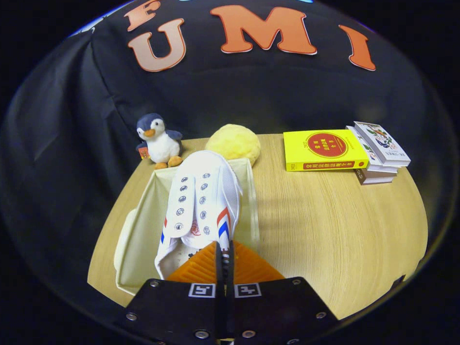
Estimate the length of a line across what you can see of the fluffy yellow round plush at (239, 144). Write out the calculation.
Actual span: about 14.6 cm
Edge pixels: (214, 133), (259, 154)
Span in the image = sqrt((259 - 214)^2 + (154 - 133)^2) = 50 px
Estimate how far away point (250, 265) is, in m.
0.095
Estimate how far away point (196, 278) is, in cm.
8.0
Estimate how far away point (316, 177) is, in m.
0.415
